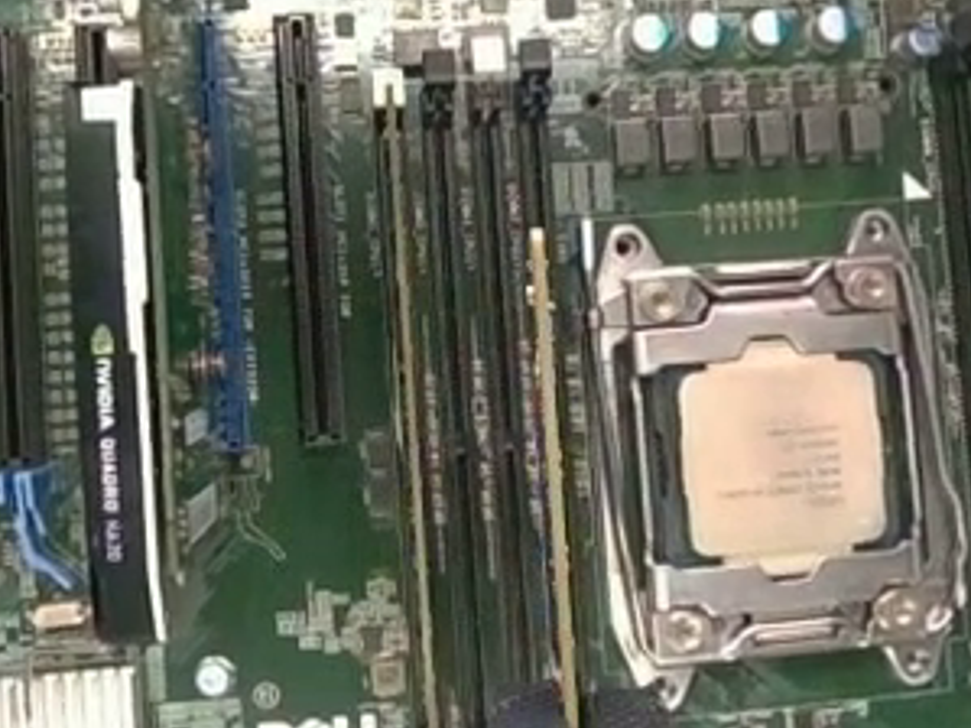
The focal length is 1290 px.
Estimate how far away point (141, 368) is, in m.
0.201
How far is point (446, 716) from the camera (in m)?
0.268
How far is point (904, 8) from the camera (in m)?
0.288
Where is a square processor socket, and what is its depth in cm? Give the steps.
Position in the image: (777, 508)
Opposite edges: (756, 265), (791, 653)
Apparent size = √((791 - 756)² + (653 - 265)²) = 390 px
Actual size ≈ 8.3 cm
Distance = focal length × actual size / apparent size = 1290 × 8.3 / 390 = 27.5 cm
